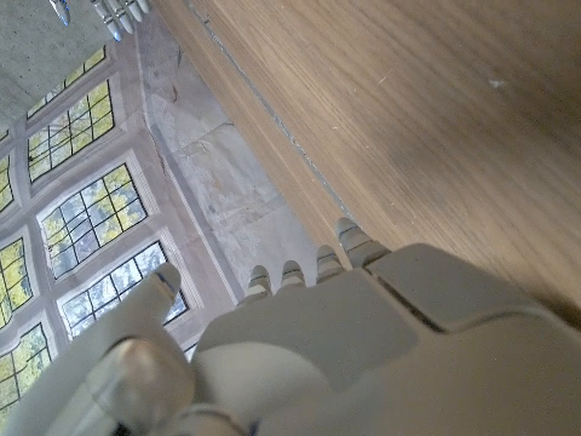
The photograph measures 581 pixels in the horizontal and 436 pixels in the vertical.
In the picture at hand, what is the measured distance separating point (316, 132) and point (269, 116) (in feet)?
0.451

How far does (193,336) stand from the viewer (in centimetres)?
54.4

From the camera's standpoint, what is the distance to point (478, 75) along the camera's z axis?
13.3 cm

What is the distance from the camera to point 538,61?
11.4 centimetres

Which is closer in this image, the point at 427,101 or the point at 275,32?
the point at 427,101

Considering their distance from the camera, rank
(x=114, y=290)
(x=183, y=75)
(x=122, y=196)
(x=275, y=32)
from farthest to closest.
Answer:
(x=183, y=75) → (x=122, y=196) → (x=114, y=290) → (x=275, y=32)

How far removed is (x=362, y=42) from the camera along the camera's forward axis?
0.577 ft

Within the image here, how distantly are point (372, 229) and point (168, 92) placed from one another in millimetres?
694

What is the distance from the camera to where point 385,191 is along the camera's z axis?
0.249 meters

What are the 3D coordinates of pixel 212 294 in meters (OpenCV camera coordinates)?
(-0.174, 0.156, 0.570)

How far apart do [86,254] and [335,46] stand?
27.45 inches

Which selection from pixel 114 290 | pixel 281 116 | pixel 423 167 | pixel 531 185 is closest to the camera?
pixel 531 185

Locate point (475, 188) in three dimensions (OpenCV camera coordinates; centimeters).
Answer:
(10.1, -1.5, 16.9)

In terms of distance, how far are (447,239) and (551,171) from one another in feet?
0.298

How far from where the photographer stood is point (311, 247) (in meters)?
0.615

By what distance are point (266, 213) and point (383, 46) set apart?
1.606 ft

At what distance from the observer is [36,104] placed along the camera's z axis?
79.9 centimetres

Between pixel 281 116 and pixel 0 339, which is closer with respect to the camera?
pixel 281 116

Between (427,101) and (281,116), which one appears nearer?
(427,101)

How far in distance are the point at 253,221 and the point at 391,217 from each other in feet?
1.331

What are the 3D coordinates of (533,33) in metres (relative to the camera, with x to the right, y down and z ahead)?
(0.083, -0.059, 0.111)

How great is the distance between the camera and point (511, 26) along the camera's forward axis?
0.115 meters

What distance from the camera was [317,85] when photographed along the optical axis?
0.246m
